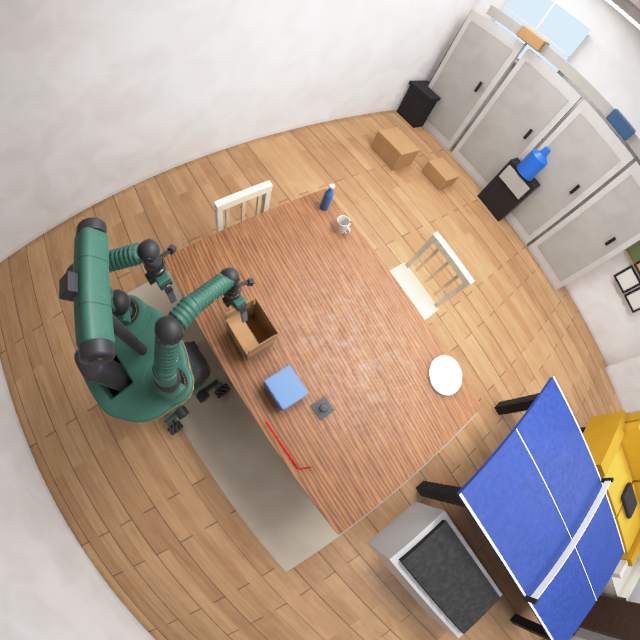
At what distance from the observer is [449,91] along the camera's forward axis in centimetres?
348.1

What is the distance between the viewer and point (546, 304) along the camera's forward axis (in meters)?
3.58

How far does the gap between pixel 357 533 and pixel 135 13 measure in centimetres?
422.6

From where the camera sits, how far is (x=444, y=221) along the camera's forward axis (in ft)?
11.66

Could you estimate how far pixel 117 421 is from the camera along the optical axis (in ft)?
6.96

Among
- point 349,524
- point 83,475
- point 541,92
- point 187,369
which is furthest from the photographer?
point 541,92

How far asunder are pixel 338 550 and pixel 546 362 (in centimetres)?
307.4

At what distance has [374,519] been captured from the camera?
2.31 meters

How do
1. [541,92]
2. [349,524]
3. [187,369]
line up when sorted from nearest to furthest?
1. [187,369]
2. [349,524]
3. [541,92]

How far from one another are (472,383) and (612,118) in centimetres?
321.8

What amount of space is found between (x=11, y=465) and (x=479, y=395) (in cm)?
405.8

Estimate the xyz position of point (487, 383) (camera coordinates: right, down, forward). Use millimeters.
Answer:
(1676, 635, 2968)

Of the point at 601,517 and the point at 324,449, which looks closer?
the point at 324,449

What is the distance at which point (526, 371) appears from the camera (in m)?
3.14

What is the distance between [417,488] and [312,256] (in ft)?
6.71

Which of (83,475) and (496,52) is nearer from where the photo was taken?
(83,475)

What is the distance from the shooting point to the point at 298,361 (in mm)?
1820

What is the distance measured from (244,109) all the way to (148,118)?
101.7 centimetres

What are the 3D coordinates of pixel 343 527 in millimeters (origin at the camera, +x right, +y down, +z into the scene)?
(129, 1135, 1557)

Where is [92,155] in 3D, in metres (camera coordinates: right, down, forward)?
(-1.995, -1.442, 2.158)

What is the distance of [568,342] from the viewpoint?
137.19 inches

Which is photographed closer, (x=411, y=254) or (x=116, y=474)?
(x=116, y=474)

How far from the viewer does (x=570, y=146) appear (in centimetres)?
260.2
